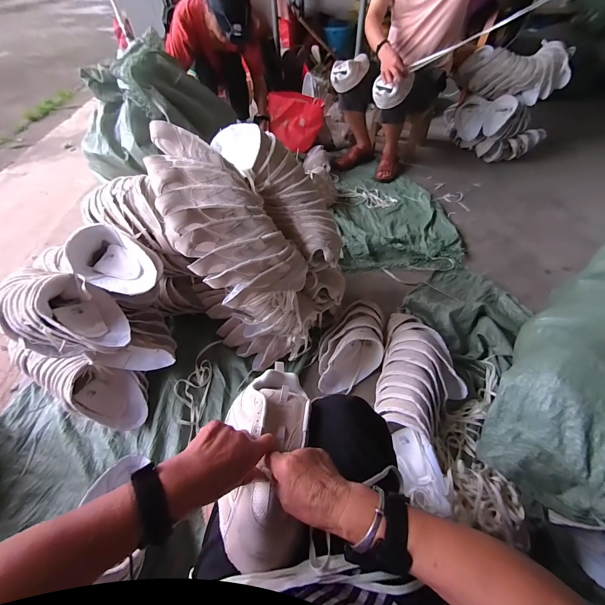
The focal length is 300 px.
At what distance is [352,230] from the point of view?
1317mm

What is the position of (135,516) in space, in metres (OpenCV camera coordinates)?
(-0.153, 0.195, 0.271)

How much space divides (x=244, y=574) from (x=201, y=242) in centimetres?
56.6

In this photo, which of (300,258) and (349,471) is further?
(300,258)

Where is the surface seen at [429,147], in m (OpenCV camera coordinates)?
(0.868, -1.057, 2.020)

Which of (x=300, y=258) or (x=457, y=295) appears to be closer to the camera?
(x=300, y=258)

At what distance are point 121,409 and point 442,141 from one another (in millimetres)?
2324

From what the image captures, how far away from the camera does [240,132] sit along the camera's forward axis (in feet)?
2.661

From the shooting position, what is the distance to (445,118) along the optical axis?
2.030m

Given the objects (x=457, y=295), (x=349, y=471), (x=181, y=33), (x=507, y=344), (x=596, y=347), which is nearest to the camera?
(x=349, y=471)

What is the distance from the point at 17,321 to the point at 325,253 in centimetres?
72.8

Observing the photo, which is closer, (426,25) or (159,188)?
(159,188)

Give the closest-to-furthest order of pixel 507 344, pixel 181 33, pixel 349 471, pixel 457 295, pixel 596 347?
pixel 349 471
pixel 596 347
pixel 507 344
pixel 457 295
pixel 181 33

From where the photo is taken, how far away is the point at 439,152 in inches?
78.52

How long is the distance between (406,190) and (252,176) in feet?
3.799

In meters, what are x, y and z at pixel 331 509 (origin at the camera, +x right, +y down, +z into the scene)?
(0.032, 0.223, 0.319)

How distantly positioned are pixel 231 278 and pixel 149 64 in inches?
37.14

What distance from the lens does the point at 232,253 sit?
65.4 cm

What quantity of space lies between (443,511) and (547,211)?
170.8 centimetres

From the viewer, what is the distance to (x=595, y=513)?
530 mm

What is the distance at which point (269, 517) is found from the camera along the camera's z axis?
0.377 metres

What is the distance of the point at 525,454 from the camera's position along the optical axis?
574 millimetres

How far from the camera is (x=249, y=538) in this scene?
374 millimetres
